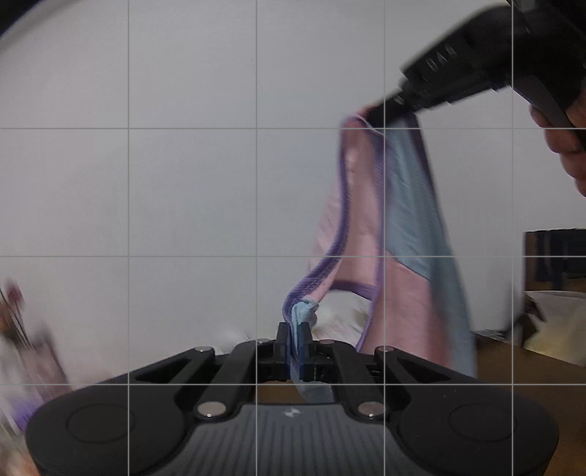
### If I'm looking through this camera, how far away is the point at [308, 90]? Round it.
79 centimeters

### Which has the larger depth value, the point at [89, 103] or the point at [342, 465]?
the point at [89, 103]

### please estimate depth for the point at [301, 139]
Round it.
79 centimeters

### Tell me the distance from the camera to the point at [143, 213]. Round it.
72 centimeters

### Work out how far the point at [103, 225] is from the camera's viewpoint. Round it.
69 centimeters

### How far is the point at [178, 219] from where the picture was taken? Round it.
74 centimeters

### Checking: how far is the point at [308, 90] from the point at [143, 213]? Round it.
67 centimeters

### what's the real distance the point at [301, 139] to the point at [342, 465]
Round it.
86 centimeters

